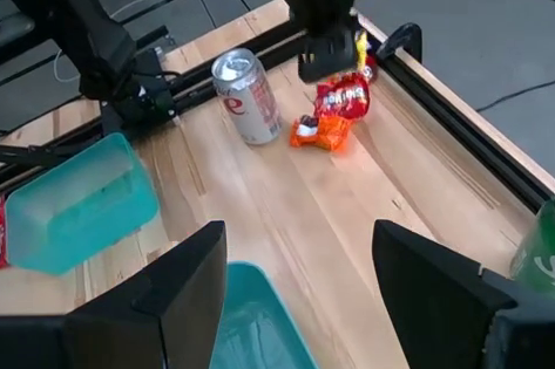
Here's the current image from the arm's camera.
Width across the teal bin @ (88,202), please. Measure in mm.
I'd say 195 mm.
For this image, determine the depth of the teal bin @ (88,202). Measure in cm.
The depth is 56.8 cm.
